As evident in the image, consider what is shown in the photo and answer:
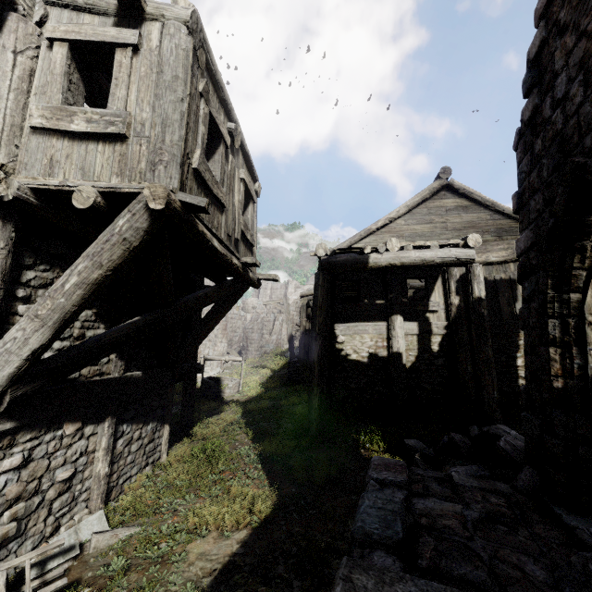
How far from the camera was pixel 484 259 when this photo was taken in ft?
34.7

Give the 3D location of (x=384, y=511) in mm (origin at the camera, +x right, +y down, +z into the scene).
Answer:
(972, 2376, 3256)

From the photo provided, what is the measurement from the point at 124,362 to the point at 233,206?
3.93 meters

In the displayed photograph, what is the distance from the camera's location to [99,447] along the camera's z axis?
5.47 m

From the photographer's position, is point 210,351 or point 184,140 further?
point 210,351

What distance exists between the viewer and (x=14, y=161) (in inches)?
150

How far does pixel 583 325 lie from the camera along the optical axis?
379 cm

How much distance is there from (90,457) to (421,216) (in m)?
11.9

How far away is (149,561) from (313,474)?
300cm

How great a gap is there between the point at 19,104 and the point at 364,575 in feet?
21.4

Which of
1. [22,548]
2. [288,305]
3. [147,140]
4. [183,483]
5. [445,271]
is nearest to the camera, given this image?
[147,140]

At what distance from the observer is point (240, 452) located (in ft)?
26.0

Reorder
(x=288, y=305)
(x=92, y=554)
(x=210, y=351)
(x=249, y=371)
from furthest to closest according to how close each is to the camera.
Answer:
1. (x=210, y=351)
2. (x=249, y=371)
3. (x=288, y=305)
4. (x=92, y=554)

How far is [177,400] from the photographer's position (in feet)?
52.8

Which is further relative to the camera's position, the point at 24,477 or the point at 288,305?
the point at 288,305

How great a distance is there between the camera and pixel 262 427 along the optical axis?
9914mm

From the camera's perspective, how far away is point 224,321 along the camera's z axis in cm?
2364

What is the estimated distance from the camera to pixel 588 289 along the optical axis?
12.4ft

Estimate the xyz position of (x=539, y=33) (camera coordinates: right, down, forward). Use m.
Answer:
(3.67, -3.95, 4.45)

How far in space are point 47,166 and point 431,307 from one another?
10.6 metres

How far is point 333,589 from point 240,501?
3686 mm

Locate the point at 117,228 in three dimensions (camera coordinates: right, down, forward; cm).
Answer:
(-213, -80, 352)

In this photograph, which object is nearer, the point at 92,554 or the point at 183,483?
the point at 92,554
